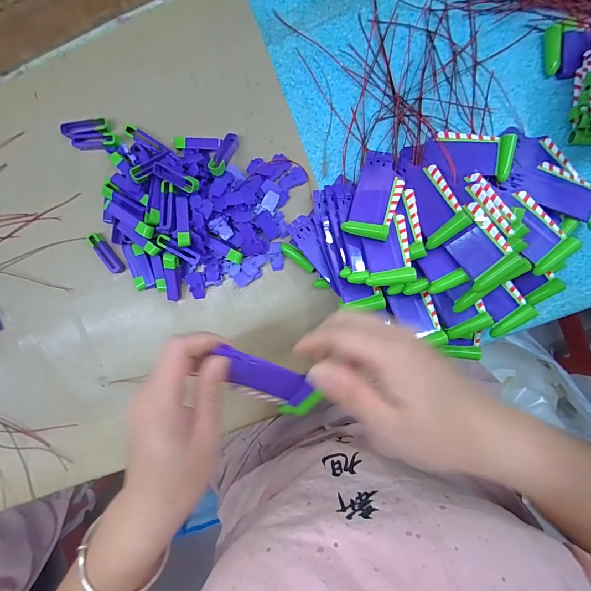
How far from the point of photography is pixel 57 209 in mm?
336

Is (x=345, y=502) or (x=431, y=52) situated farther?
(x=431, y=52)

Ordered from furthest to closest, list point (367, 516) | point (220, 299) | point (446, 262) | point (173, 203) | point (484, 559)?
point (220, 299), point (173, 203), point (446, 262), point (367, 516), point (484, 559)

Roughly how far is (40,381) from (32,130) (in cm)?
25.4

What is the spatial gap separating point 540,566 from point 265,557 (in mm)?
157

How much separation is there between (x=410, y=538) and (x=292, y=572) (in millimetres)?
73

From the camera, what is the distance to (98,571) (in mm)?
223

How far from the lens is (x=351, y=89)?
30.6cm

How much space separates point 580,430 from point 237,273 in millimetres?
781

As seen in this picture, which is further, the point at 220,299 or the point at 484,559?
the point at 220,299

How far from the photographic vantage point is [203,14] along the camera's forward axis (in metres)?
0.309

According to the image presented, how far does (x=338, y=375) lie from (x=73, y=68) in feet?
1.256

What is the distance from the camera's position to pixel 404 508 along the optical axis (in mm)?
218

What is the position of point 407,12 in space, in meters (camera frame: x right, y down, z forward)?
(0.098, -0.248, 0.294)

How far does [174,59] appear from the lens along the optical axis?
0.315m

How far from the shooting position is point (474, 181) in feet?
0.867

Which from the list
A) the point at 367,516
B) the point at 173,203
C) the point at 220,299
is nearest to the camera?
the point at 367,516

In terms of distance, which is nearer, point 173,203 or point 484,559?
point 484,559

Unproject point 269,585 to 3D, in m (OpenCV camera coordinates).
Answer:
(-0.015, 0.167, 0.193)

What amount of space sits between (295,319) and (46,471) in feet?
1.020

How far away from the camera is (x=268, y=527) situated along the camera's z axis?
0.234 meters

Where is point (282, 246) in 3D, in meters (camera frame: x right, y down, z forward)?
(-0.012, -0.047, 0.319)

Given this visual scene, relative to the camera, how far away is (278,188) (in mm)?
313
